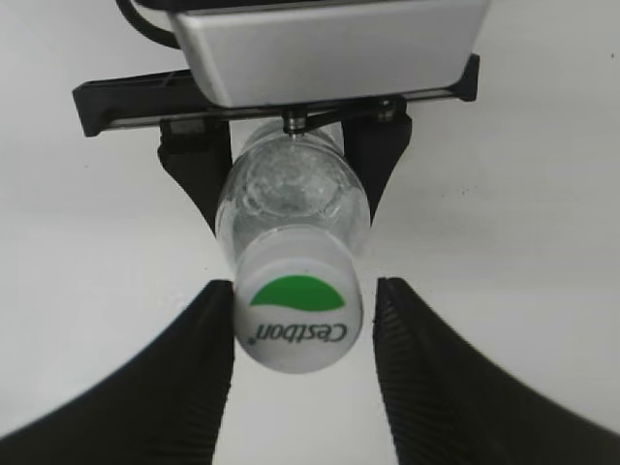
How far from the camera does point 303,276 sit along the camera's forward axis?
0.108 m

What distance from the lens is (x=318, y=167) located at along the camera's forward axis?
0.168m

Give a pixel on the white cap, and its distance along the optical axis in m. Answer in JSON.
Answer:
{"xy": [297, 314], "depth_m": 0.110}

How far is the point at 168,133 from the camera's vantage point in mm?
188

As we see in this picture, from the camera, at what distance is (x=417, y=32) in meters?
0.105

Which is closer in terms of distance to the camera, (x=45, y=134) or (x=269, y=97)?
(x=269, y=97)

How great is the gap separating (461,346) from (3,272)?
295mm

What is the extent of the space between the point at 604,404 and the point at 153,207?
33.3 cm

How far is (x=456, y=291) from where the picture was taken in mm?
309

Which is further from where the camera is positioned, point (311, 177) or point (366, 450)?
point (366, 450)

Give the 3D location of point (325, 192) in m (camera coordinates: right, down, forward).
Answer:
(0.005, -0.008, 0.164)

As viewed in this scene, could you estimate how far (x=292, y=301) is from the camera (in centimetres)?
11.0

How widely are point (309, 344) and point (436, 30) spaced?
0.077 m

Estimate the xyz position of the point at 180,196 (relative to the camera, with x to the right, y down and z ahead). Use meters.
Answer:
(-0.079, -0.011, 0.285)

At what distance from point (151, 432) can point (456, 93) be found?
17.7cm

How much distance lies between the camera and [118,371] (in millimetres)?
80

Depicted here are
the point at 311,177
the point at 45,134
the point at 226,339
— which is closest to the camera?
the point at 226,339

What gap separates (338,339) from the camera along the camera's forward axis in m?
0.113
